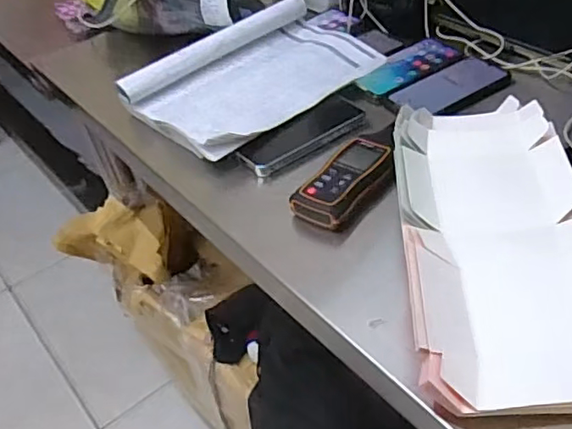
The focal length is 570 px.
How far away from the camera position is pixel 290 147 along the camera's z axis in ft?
2.20

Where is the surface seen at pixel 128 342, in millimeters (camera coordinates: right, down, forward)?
(-410, 342, 1608)

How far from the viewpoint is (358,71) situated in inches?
29.45

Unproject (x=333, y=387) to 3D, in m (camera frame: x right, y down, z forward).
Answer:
(0.049, 0.174, 0.570)

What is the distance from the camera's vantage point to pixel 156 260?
1.04 meters

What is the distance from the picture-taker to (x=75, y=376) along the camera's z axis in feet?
4.94

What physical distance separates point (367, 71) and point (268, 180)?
22.7 cm

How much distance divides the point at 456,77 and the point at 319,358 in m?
0.41

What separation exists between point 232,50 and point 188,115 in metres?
0.16

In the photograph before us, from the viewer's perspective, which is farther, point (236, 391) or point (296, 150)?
point (236, 391)

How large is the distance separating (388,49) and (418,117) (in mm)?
219

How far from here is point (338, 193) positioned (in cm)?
56.9

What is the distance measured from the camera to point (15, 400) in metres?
1.46

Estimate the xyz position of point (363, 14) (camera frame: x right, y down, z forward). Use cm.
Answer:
(12.2, -30.8, 86.6)

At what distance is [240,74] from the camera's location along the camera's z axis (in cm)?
75.0

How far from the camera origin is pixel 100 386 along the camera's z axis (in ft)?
4.86

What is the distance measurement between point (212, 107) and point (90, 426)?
991 mm

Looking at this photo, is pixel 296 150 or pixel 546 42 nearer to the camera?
pixel 296 150

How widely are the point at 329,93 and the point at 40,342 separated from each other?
1201 millimetres

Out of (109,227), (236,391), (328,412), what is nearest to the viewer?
(328,412)

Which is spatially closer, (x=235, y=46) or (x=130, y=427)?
(x=235, y=46)

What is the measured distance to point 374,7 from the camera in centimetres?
85.8

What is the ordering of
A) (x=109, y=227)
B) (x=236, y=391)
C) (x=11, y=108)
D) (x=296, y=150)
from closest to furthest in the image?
(x=296, y=150) → (x=236, y=391) → (x=109, y=227) → (x=11, y=108)
